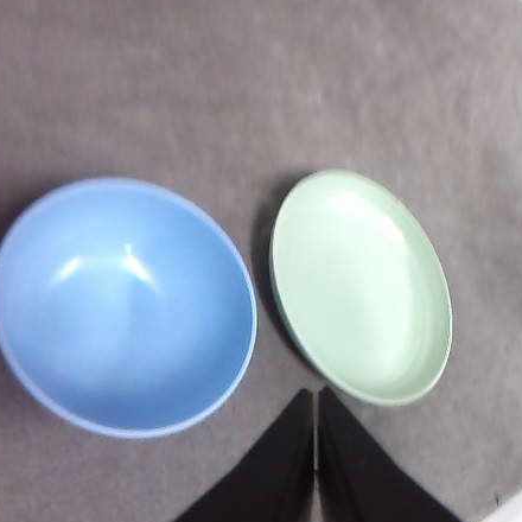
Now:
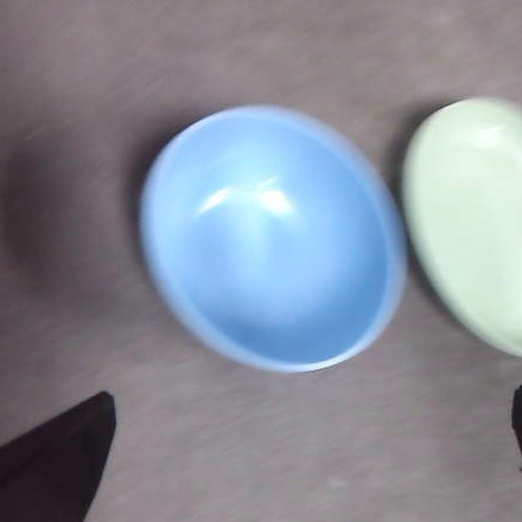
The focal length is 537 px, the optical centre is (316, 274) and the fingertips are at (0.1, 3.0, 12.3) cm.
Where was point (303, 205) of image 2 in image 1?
[164, 272]
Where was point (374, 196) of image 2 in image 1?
[237, 261]
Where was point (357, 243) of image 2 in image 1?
[220, 306]
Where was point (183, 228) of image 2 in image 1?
[33, 299]
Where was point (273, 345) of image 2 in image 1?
[126, 412]
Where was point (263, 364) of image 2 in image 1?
[113, 431]
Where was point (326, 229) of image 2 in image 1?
[189, 294]
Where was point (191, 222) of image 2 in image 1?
[42, 292]
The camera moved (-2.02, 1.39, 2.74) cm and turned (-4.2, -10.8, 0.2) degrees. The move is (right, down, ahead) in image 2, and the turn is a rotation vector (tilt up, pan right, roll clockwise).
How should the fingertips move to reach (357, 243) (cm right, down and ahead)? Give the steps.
Match in image 1: (220, 306)
Lens distortion: small
With the camera's turn undone = (220, 306) rotated by (4.2, 10.8, -0.2) degrees = (322, 266)
Shift in x = 322 - 357 = -35 px
Pixels from centre = 322 - 316 = 6 px
Depth = (focal length * move right - pixels from centre * move ahead) / shift = (537 * (-2.02) - 6 * 2.74) / (-35) = (-1084.74 - 16.44) / (-35) = -1101.18 / (-35) = 31.5 cm
Right of the camera = (x - centre x) * depth / focal length = (357 - 316) * 31.5 / 537 = 2.4 cm
Down from the camera = (y - centre y) * depth / focal length = (243 - 274) * 31.5 / 537 = -1.8 cm
From the fingertips = (right, down, depth) - fingertips = (2.4, -1.8, 31.5) - (0.1, 3.0, 12.3) = (2.3, -4.8, 19.2) cm
Between the fingers? no
